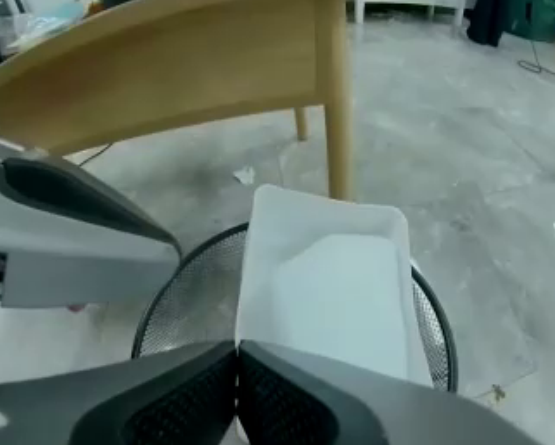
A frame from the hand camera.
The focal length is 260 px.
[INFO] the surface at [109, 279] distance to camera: 9 cm.
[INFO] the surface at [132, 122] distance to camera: 24 cm.
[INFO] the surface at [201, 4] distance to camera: 14 cm.
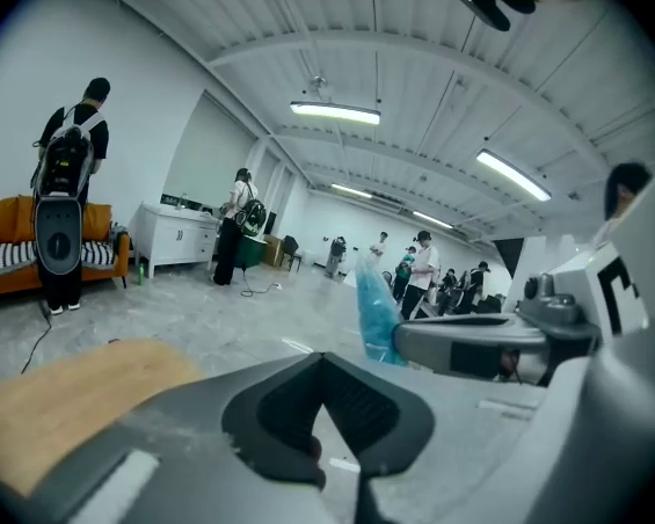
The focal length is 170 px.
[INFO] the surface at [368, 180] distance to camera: 422 cm.
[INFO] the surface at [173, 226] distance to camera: 156 cm.
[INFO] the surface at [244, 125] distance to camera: 246 cm.
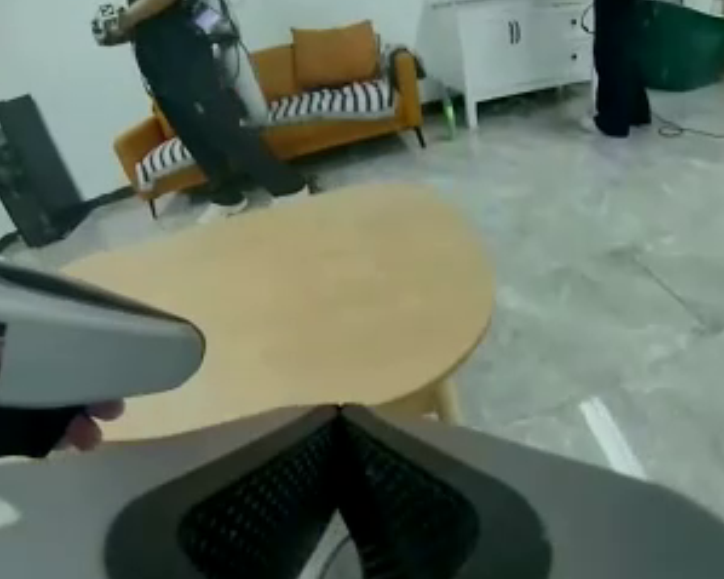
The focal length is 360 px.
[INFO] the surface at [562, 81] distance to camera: 189 cm.
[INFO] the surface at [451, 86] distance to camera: 207 cm.
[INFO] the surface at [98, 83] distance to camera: 189 cm.
